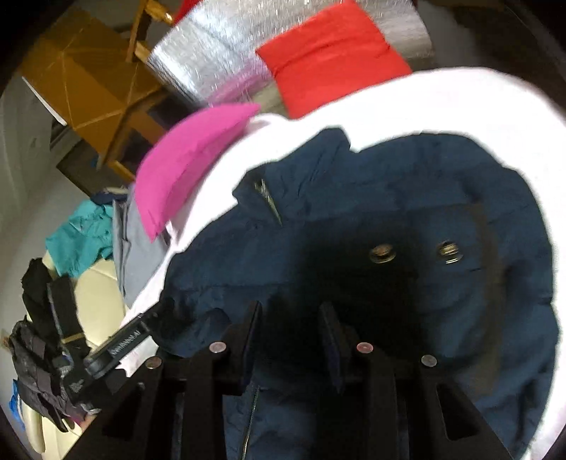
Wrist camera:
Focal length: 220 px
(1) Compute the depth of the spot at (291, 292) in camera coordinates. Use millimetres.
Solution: 156
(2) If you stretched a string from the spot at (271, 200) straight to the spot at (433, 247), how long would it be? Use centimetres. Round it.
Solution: 18
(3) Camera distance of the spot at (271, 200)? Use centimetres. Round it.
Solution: 25
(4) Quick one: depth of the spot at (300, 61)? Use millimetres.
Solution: 474
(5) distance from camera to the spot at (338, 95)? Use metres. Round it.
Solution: 0.45
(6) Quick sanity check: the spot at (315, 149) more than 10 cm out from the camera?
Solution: Yep.
